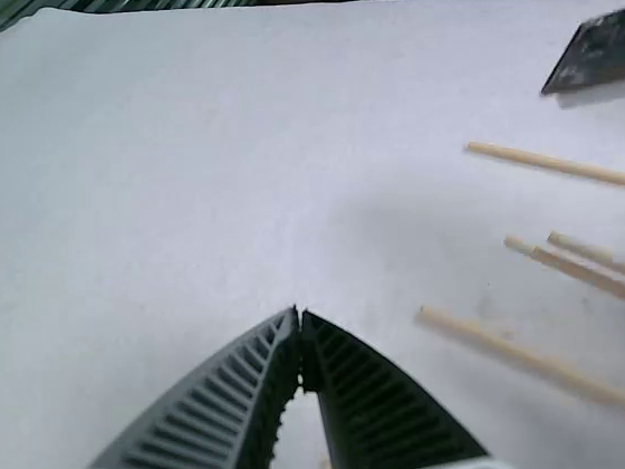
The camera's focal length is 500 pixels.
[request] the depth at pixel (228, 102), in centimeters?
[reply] 38.0 centimeters
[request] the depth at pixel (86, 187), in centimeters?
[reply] 34.7 centimeters
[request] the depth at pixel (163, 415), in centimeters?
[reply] 9.3 centimeters
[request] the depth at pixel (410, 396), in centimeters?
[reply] 9.7 centimeters
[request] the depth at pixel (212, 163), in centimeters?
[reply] 33.8 centimeters
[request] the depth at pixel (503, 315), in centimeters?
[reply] 23.0 centimeters
